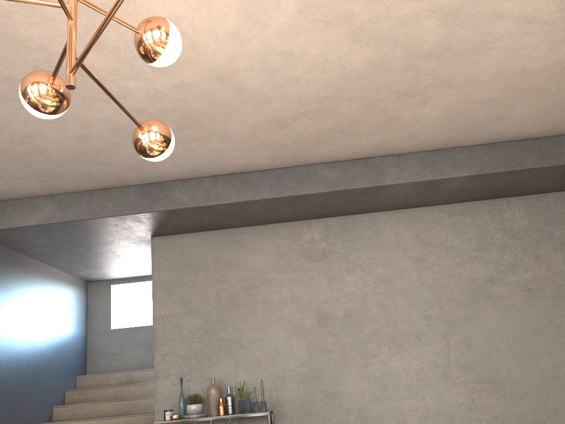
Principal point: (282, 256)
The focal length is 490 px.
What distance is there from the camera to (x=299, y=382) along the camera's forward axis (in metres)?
4.88

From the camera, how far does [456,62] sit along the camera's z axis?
3338 millimetres

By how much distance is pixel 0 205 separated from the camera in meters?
4.81

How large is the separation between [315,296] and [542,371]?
2.32m

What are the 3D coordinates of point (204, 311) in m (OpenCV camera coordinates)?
(-0.82, 0.57, 5.14)

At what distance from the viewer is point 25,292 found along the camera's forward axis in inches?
216

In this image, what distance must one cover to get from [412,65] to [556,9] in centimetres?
88

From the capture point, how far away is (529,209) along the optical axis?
5.16m

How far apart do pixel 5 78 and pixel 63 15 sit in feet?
2.44

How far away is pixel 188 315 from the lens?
16.9 feet

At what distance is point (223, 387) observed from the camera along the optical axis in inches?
194

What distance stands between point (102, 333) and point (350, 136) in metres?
4.63

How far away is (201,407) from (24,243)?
2.59 meters

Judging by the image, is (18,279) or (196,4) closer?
(196,4)

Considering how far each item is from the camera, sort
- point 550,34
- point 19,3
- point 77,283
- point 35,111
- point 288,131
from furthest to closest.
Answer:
1. point 77,283
2. point 288,131
3. point 550,34
4. point 19,3
5. point 35,111

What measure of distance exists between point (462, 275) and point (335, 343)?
1.49m

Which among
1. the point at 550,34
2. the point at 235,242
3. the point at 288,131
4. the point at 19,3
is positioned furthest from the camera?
the point at 235,242

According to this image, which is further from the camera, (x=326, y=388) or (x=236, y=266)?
(x=236, y=266)

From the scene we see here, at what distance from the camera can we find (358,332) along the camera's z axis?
4.96 meters

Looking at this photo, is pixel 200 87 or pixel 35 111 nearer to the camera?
pixel 35 111

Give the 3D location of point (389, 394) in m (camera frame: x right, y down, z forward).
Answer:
(1.05, 1.35, 4.79)

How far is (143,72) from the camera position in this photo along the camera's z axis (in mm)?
3142

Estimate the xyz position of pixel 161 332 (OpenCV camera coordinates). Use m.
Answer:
(-1.27, 0.80, 5.12)
